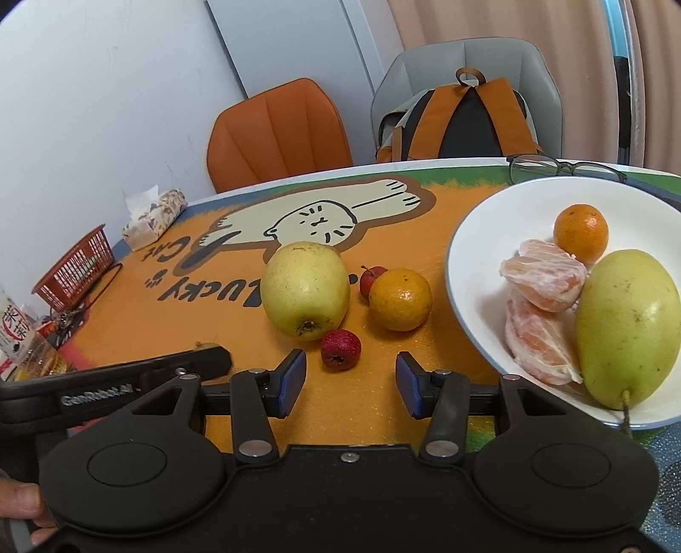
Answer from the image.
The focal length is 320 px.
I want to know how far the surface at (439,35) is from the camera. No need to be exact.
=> Roughly 40 in.
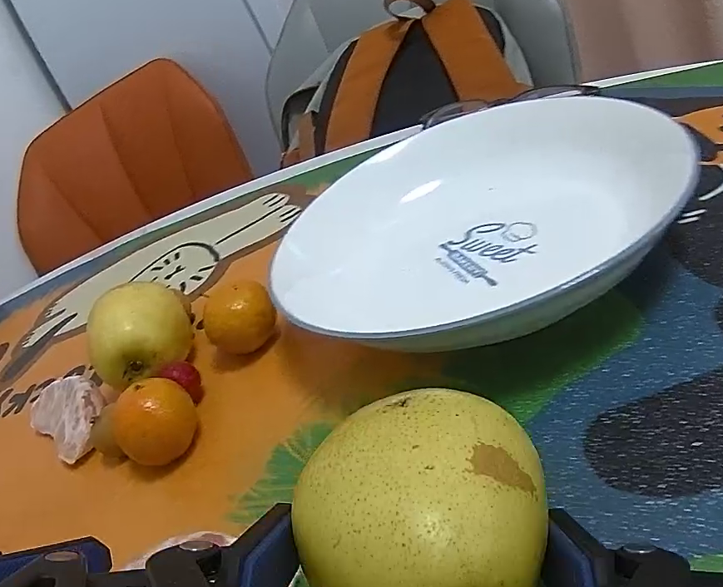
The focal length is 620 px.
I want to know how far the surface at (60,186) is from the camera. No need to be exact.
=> Roughly 44 in.
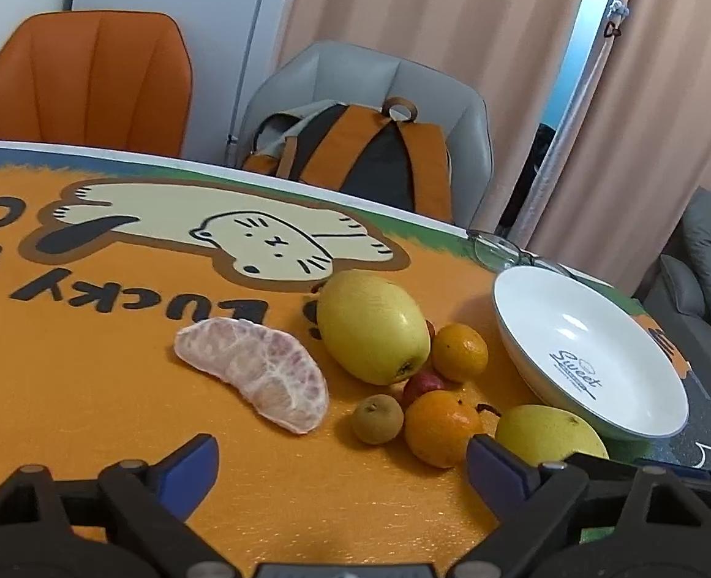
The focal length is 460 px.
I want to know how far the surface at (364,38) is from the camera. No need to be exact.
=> Roughly 53 in.
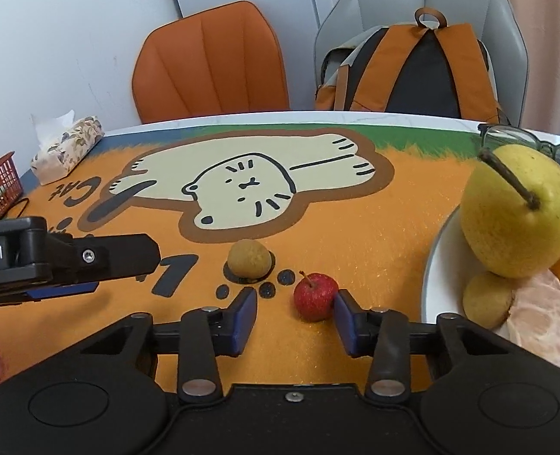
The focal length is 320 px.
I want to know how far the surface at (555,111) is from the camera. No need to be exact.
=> Roughly 37 in.
